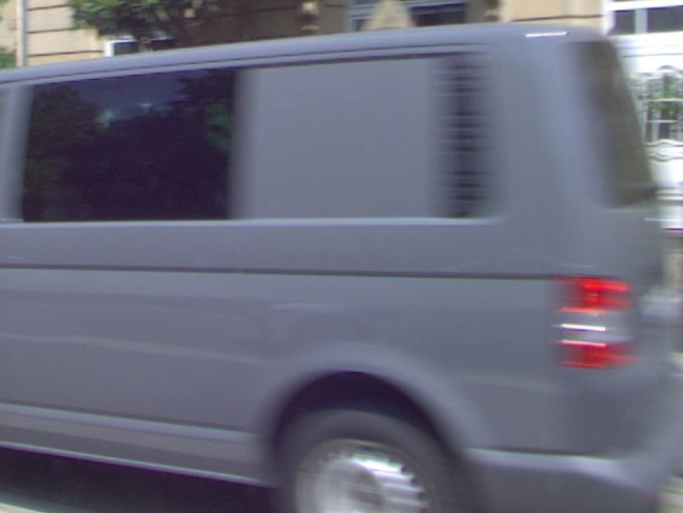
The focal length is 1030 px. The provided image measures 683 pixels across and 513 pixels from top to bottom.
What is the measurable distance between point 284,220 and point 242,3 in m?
9.67

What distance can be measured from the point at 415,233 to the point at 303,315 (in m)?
0.49

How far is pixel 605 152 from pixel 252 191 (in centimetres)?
121

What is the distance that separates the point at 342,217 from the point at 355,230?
0.09m

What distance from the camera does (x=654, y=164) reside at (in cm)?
395

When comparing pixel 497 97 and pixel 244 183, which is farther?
pixel 244 183

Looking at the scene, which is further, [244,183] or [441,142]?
[244,183]

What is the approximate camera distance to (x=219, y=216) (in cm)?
374

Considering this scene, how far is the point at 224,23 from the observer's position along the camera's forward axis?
1543cm

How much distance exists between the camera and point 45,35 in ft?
55.1

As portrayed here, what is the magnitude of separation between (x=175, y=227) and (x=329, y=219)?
636 millimetres

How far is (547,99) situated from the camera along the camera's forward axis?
3465mm

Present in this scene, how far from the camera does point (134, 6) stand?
1205 centimetres

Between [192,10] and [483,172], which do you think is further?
[192,10]

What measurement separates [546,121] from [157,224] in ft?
4.92

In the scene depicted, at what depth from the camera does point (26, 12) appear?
55.6ft

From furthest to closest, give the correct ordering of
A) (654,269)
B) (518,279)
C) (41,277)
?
(41,277) > (654,269) > (518,279)

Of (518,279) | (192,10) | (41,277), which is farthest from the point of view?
(192,10)

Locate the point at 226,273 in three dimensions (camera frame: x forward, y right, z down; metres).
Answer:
(3.88, -0.44, 0.06)

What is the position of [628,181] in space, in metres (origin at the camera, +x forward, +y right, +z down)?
(3.55, 0.91, -0.24)

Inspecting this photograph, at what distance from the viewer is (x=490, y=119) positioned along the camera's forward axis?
11.6 feet

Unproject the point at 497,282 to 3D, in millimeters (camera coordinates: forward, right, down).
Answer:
(3504, 489, 77)

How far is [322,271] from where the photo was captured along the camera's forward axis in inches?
146
